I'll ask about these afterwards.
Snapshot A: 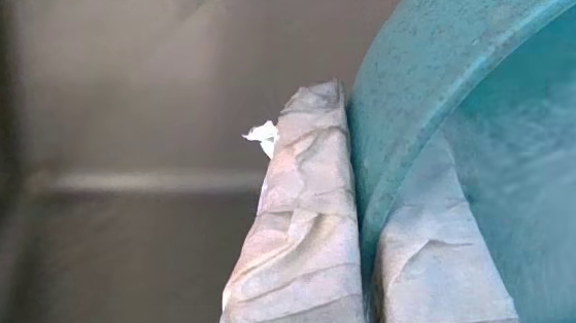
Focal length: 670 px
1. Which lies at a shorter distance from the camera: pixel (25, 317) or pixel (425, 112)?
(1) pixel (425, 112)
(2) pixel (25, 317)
(1)
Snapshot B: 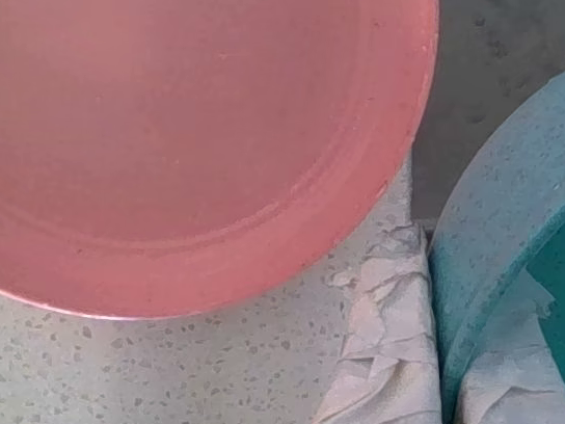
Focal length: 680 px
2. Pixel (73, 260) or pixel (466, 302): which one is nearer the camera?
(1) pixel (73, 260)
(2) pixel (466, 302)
(2)
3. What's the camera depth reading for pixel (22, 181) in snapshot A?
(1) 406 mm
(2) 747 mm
(1)
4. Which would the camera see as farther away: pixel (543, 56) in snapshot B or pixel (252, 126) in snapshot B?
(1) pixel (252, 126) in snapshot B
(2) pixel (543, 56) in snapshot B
(2)
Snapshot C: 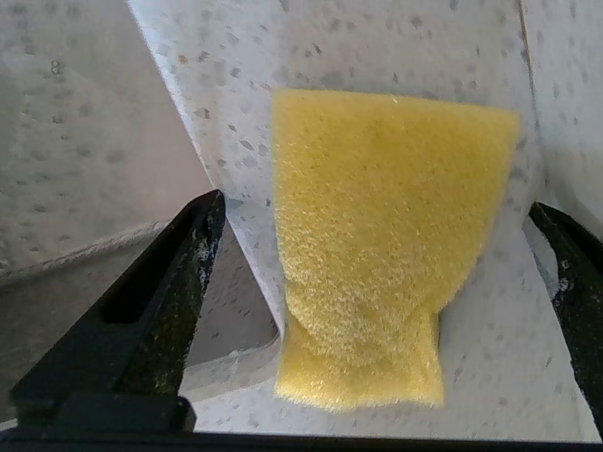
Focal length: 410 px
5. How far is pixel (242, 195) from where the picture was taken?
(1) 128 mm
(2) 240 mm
(1)
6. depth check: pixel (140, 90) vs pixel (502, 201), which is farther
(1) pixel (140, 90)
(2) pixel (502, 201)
(1)
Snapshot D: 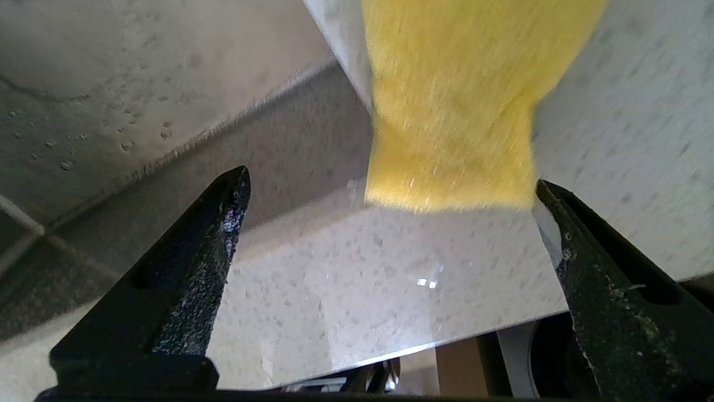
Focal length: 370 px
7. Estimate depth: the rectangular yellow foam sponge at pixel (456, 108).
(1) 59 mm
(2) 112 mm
(2)
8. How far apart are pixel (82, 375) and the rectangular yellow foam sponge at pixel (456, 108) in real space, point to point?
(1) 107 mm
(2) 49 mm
(1)
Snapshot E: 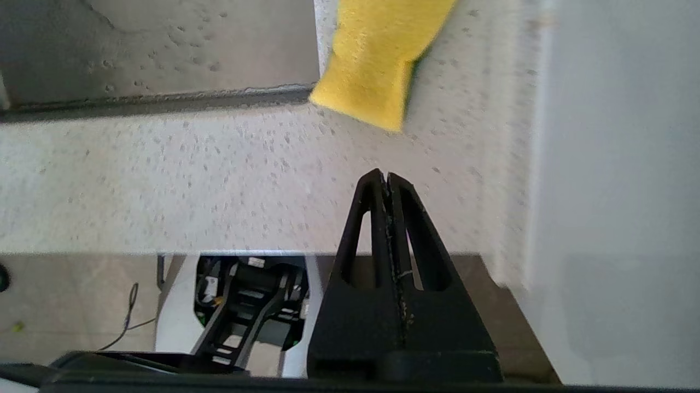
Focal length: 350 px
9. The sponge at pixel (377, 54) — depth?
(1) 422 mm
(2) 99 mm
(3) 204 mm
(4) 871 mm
(3)
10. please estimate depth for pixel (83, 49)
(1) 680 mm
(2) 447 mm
(2)
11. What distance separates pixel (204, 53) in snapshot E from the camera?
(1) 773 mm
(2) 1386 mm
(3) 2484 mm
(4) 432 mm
(4)
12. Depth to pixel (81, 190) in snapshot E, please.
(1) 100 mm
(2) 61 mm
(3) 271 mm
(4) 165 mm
(3)
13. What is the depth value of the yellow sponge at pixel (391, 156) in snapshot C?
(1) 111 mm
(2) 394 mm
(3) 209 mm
(1)
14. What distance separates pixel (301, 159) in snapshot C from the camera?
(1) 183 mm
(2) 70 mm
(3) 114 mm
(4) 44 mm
(3)
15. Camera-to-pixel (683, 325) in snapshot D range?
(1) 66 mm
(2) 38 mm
(1)
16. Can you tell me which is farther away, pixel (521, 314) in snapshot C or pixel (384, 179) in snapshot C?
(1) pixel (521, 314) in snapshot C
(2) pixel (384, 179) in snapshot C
(1)
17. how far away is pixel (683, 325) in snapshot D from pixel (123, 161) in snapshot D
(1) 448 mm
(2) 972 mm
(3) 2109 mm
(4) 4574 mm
(1)
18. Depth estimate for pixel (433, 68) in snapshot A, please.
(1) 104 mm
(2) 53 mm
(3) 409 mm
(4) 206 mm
(1)
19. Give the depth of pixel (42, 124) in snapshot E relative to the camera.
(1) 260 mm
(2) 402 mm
(1)
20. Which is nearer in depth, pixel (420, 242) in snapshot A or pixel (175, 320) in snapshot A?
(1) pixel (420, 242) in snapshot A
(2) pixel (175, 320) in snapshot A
(1)
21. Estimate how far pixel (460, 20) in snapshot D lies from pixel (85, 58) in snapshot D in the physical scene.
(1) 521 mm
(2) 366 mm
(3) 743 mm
(2)
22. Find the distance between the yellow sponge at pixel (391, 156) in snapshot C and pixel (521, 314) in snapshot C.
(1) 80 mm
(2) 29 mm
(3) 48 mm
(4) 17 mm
(1)
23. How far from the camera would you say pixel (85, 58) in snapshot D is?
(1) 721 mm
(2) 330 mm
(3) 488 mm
(2)
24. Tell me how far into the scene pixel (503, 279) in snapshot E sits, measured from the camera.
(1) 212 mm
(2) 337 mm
(1)
